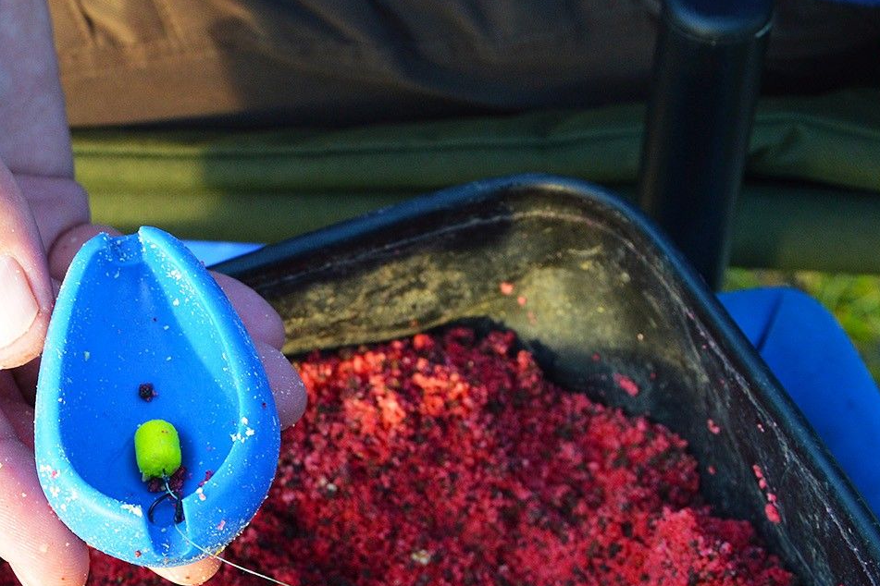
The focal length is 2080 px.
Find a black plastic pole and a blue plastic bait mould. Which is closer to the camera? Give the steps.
Black plastic pole: pixel (703, 108), depth ≈ 53.3 cm
Blue plastic bait mould: pixel (142, 377), depth ≈ 45.7 cm
Compare the depths: 45.7 < 53.3
Closer to the camera: blue plastic bait mould
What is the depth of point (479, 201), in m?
0.518
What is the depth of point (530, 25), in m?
0.620
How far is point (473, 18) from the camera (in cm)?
61.9
